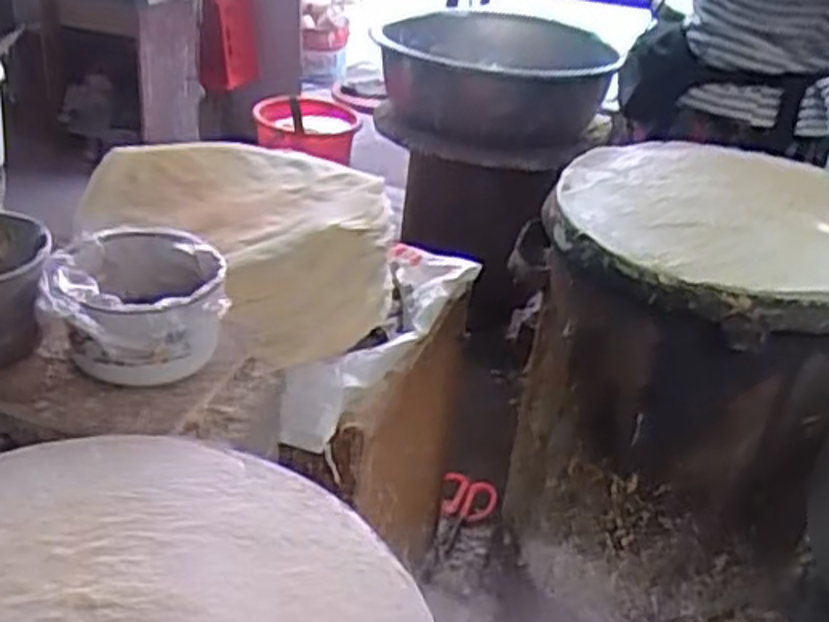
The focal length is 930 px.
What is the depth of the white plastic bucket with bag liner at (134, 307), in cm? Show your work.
Endpoints: (39, 307), (229, 307)
Real span ≈ 17.0 cm
Span in pixels = 229 - 39 = 190 px
Distance = focal length × real span / span in pixels = 930 × 17.0 / 190 = 83.2 cm
